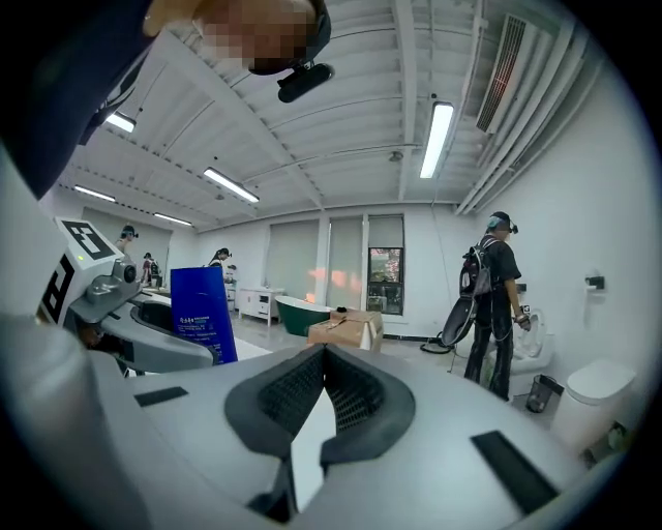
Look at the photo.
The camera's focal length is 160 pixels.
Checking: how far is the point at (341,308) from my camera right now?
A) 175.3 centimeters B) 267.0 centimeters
B
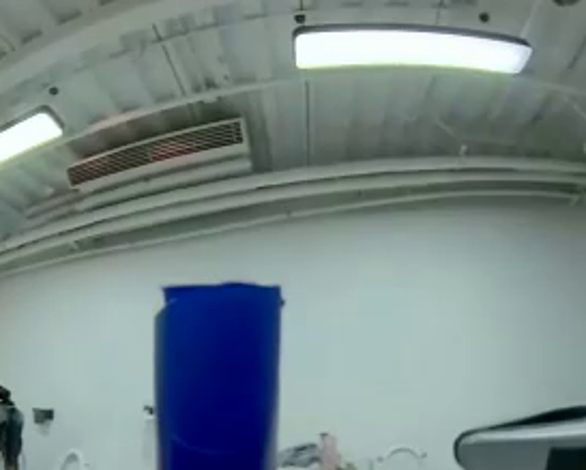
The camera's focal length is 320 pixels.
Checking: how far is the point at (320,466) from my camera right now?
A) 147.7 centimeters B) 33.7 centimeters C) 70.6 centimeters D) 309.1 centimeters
A
